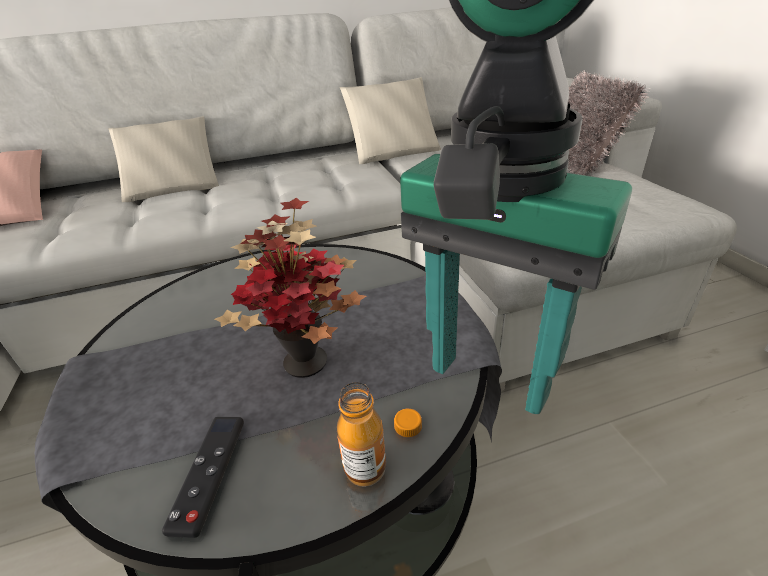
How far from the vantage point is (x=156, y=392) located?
722mm

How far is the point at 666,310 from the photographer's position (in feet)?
4.292

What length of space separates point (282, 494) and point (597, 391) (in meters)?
1.024

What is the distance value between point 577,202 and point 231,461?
569 mm

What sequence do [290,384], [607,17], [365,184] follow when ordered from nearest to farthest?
[290,384], [365,184], [607,17]

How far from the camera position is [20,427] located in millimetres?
1278

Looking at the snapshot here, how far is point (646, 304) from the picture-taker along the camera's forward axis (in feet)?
4.136

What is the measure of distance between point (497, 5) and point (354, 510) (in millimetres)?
538

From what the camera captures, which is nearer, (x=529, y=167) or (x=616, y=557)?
(x=529, y=167)

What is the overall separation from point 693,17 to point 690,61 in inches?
5.97

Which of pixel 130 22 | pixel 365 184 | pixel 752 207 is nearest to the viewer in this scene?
pixel 365 184

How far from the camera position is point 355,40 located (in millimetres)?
1699

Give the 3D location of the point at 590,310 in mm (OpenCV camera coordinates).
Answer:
(564, 61, 1195)

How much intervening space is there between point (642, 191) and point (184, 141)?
149.1 centimetres

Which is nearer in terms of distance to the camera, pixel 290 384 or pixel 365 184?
pixel 290 384

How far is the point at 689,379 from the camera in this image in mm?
1281

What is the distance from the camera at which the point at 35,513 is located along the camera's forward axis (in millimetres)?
1058

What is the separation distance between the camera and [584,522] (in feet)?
3.173

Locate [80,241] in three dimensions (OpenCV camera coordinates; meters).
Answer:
(-0.869, -0.133, 1.254)

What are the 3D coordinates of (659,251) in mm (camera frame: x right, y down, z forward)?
(692, -92, 1101)

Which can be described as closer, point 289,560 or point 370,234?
point 289,560

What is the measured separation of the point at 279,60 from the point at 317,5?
19.30 inches

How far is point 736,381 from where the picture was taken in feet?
4.150
